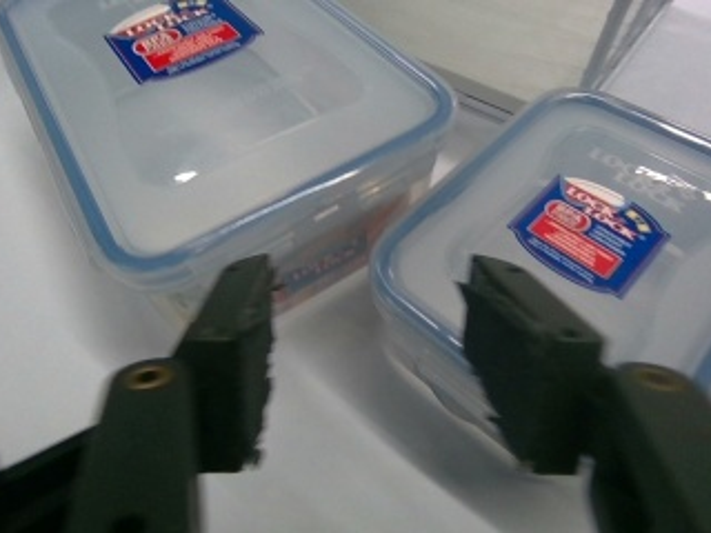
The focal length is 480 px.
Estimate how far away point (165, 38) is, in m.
0.189
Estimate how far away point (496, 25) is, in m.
0.271
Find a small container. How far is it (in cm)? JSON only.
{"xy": [614, 234], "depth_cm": 14.2}
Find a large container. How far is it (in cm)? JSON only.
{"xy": [225, 123], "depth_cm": 16.5}
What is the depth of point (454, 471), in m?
0.164
